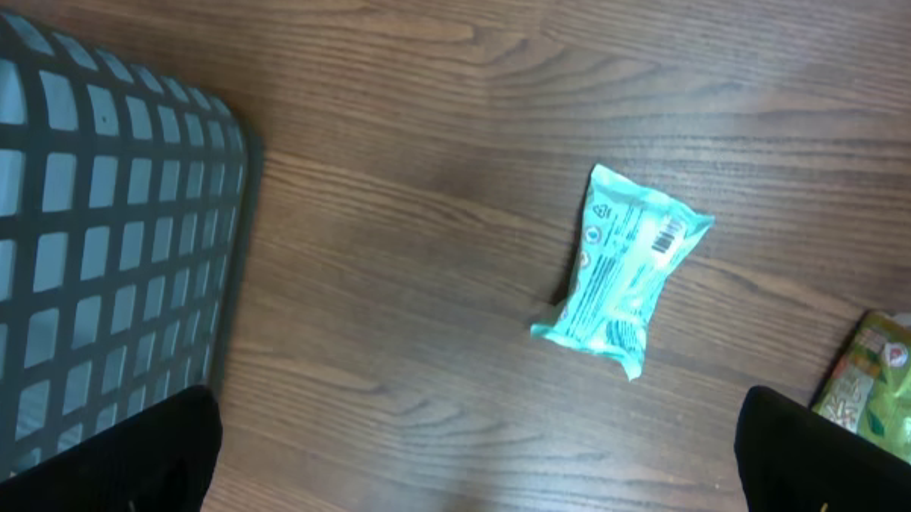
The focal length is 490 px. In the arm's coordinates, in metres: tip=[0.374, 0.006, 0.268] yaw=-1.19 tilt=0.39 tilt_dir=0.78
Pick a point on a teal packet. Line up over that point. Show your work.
Teal packet: pixel (643, 229)
Where the gripper would land: (525, 251)
Offset right in the picture ≈ 0.079 m
Offset up in the picture ≈ 0.020 m
Picture right, in the arm's axes = (cos(yaw), sin(yaw)) = (cos(-1.19), sin(-1.19)) = (0.372, -0.928)
Picture up, in the arm's axes = (-sin(yaw), cos(yaw)) = (0.928, 0.372)
Move = offset right × picture right + offset up × picture up = 0.079 × (0.372, -0.928) + 0.020 × (0.928, 0.372) = (0.048, -0.066) m
New position = tip + move = (0.374, 0.006) + (0.048, -0.066) = (0.422, -0.060) m
Distance to move = √(0.048² + (-0.066)²) = 0.082 m
Lined up to begin with (within 0.02 m)? 0.082 ≥ 0.02, so no
